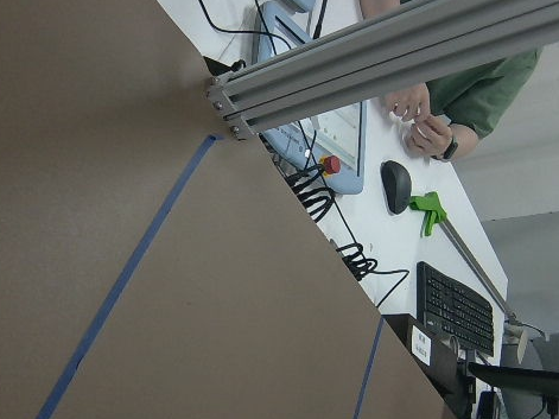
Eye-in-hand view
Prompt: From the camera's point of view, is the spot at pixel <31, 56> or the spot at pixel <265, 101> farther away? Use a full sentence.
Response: Looking at the spot at pixel <265, 101> and the spot at pixel <31, 56>, the one further back is the spot at pixel <265, 101>.

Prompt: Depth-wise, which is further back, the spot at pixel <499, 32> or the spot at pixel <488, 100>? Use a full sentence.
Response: Comparing the spot at pixel <488, 100> and the spot at pixel <499, 32>, the more distant object is the spot at pixel <488, 100>.

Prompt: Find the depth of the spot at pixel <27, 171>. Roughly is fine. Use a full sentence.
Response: The depth at the spot at pixel <27, 171> is 40 centimeters.

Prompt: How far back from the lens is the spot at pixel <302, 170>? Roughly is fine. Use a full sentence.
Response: The distance between the camera and the spot at pixel <302, 170> comes out to 83 centimeters.

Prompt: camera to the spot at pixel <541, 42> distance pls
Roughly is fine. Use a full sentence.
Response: The image puts the spot at pixel <541, 42> at a depth of 42 centimeters.

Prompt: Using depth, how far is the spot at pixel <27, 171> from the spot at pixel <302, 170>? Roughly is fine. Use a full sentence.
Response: In the real scene, the spot at pixel <27, 171> and the spot at pixel <302, 170> are separated by 49 centimeters, point to point.

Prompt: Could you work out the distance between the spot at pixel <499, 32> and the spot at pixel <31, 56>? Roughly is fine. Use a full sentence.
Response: The spot at pixel <31, 56> lies at a distance from the spot at pixel <499, 32> of about 35 centimeters.

